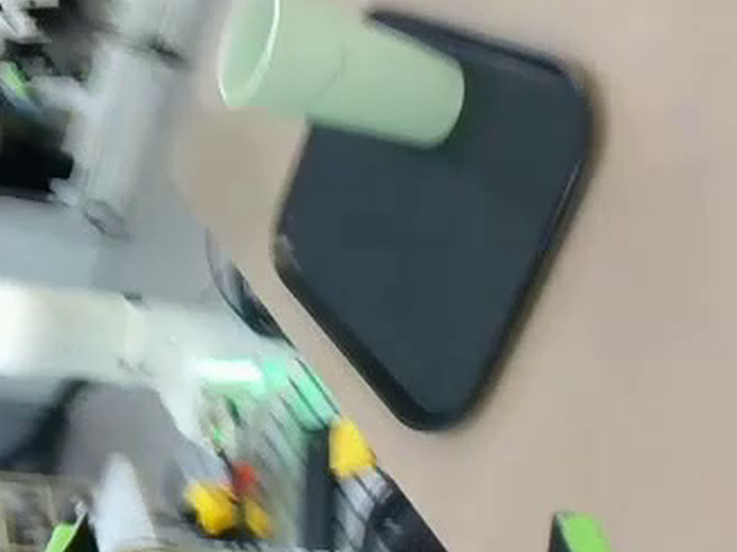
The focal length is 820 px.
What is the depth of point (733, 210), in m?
0.36
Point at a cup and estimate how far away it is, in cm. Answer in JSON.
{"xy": [300, 59], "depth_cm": 49.1}
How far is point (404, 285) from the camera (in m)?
0.59
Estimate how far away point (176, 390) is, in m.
1.04
